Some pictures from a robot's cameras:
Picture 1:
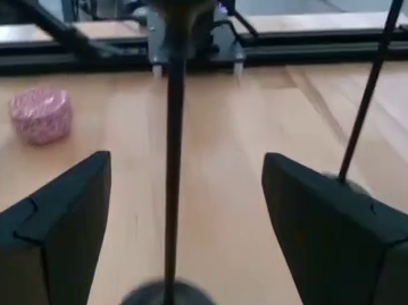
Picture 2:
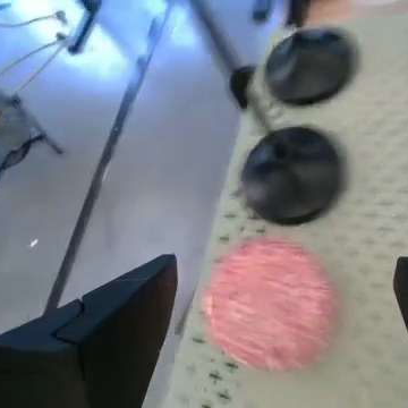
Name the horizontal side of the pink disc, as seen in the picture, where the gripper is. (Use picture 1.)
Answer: Right
